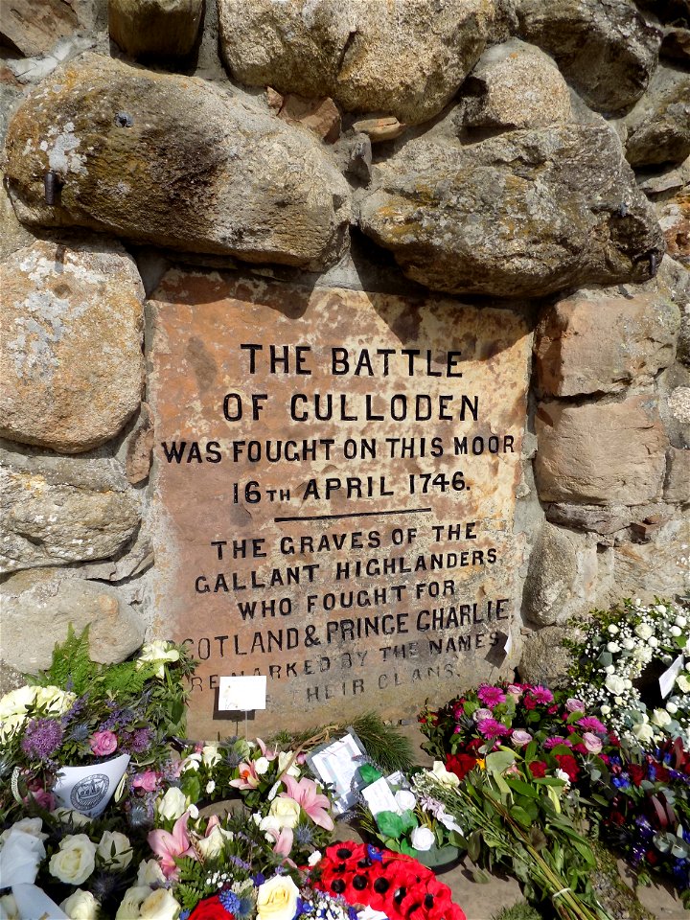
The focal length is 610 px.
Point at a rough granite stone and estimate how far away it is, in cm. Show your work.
Location: (515, 213)
Endpoints: (362, 207), (655, 221)
Size in pixels = sqrt((655 - 362)^2 + (221 - 207)^2) = 293 px
Actual size ≈ 61.5 cm
Distance from the camera = focal length * actual size / size in pixels = 610 * 61.5 / 293 = 128.0 cm
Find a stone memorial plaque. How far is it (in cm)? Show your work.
Location: (334, 494)
Endpoints: (311, 290), (357, 708)
Size in pixels = sqrt((357 - 311)^2 + (708 - 290)^2) = 421 px
Actual size ≈ 96.9 cm
Distance from the camera = focal length * actual size / size in pixels = 610 * 96.9 / 421 = 140.4 cm
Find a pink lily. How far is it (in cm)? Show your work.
Location: (172, 845)
Endpoints: (163, 874), (185, 812)
Size in pixels = sqrt((185 - 163)^2 + (874 - 812)^2) = 66 px
Actual size ≈ 11.6 cm
Distance from the camera = focal length * actual size / size in pixels = 610 * 11.6 / 66 = 107.2 cm
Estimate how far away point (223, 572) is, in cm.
134.2
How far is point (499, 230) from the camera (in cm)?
124.0
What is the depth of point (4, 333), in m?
1.05
